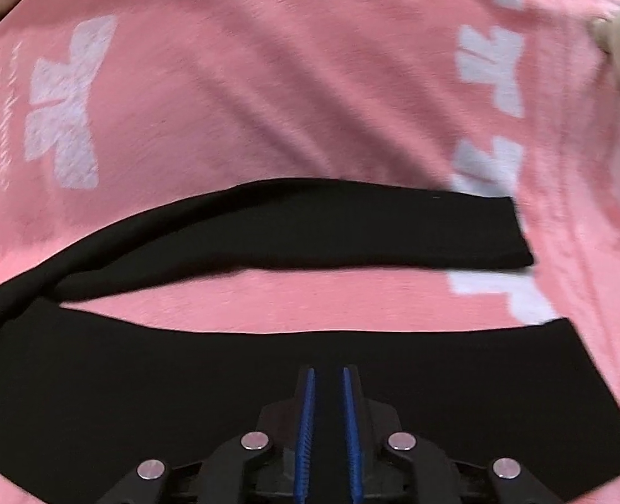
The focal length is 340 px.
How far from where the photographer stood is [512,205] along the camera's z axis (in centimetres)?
31.8

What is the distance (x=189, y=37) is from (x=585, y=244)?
0.52 m

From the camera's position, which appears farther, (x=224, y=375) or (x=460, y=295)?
(x=460, y=295)

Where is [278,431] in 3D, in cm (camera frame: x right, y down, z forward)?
(-0.8, 4.5, 7.8)

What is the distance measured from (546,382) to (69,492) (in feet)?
1.06

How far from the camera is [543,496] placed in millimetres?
42

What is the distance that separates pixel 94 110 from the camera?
0.40m

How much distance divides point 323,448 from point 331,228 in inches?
7.84

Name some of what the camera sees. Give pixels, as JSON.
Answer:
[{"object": "black pants", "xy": [273, 398]}]

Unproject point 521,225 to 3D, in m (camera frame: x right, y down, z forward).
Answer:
(0.229, -0.034, 0.321)

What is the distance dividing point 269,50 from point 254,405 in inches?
14.02

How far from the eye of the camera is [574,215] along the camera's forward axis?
30.3 cm

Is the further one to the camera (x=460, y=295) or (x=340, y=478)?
(x=460, y=295)

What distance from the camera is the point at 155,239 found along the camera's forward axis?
1.141 ft

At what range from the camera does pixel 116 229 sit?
0.33 meters

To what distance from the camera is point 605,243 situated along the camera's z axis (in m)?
0.26

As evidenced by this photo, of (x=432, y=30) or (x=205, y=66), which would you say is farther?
(x=205, y=66)

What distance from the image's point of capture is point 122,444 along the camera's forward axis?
0.18 meters
